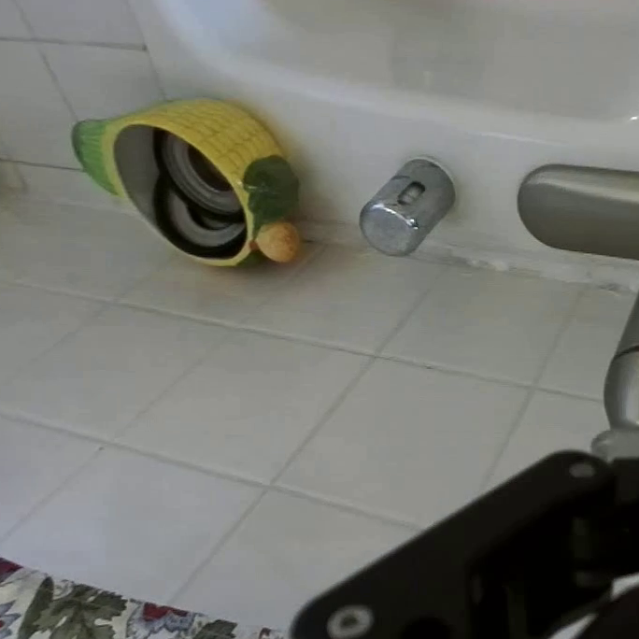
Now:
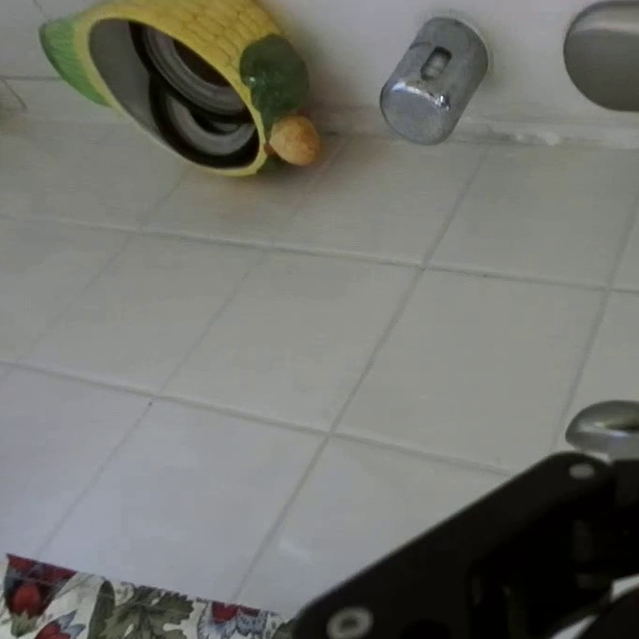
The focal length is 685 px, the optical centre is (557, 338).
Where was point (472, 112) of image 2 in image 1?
[436, 237]
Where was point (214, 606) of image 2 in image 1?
[146, 606]
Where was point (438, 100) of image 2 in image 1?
[409, 221]
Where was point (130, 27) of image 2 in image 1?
[153, 134]
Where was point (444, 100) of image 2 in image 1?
[414, 222]
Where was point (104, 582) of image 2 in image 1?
[46, 578]
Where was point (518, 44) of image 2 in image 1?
[482, 187]
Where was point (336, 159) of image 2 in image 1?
[311, 261]
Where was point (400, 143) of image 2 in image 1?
[369, 256]
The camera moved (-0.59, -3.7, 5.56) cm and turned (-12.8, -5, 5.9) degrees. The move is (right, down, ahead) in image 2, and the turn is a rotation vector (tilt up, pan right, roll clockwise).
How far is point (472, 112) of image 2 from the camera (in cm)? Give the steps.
In image 1: (436, 237)
Lens distortion: small
Without the rotation = (436, 237) rotated by (12.8, 5, -5.9) degrees = (473, 86)
Disparity in y = 86 - 112 = -26 px
Pixels from centre = 86 - 338 = -252 px
Depth = (focal length * move down - pixels from centre * move ahead) / disparity = (685 * (-3.7) - (-252) * 5.56) / (-26) = (-2534.5 - (-1401.12)) / (-26) = -1133.38 / (-26) = 43.6 cm
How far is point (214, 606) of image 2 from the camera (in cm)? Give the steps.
In image 1: (146, 606)
Lens distortion: small
Without the rotation = (146, 606) rotated by (12.8, 5, -5.9) degrees = (264, 467)
Disparity in y = 467 - 606 = -139 px
Pixels from centre = 467 - 338 = 129 px
Depth = (focal length * move down - pixels from centre * move ahead) / disparity = (685 * (-3.7) - 129 * 5.56) / (-139) = (-2534.5 - 717.24) / (-139) = -3251.74 / (-139) = 23.4 cm
